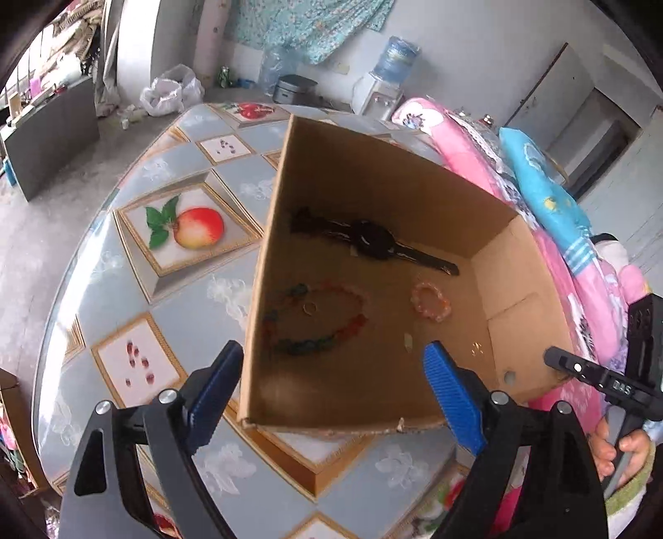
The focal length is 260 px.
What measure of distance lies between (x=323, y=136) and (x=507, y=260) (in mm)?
266

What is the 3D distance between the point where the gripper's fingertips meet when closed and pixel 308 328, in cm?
8.5

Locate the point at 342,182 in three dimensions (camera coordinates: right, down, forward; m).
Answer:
(0.010, -0.097, 0.242)

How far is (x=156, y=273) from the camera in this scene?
0.188 meters

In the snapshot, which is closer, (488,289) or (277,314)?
(277,314)

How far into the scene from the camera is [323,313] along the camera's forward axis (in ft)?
0.735

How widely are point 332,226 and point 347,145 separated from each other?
3.55 inches

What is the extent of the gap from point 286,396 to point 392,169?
22.4 centimetres

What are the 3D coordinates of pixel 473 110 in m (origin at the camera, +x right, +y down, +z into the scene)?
(1.262, -1.502, 1.647)

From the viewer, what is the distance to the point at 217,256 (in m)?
0.217

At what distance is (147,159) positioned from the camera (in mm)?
241

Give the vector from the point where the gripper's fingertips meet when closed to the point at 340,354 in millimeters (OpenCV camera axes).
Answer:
(8, 28, 80)

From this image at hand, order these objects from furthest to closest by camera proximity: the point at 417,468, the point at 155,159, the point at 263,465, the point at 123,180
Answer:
the point at 155,159 > the point at 123,180 > the point at 417,468 > the point at 263,465

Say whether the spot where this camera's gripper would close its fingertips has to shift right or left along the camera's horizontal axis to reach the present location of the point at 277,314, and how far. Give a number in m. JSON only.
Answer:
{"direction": "left", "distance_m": 0.045}

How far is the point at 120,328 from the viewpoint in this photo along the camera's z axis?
154 mm

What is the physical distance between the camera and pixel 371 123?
494 millimetres

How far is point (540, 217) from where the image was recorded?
547 mm

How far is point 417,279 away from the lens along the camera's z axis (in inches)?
11.18

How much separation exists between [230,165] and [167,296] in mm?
185

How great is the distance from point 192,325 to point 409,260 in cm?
23.9

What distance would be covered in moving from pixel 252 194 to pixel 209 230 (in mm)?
70

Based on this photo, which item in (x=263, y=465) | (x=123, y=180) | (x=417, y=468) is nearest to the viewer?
(x=263, y=465)

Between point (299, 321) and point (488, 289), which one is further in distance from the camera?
point (488, 289)

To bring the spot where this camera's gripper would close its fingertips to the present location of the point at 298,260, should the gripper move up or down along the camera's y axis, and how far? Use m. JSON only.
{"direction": "up", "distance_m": 0.053}

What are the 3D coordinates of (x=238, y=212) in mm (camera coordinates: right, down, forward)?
(-98, -70, 249)

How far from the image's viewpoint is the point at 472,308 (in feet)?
0.972

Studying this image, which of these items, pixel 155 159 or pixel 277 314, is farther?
pixel 155 159
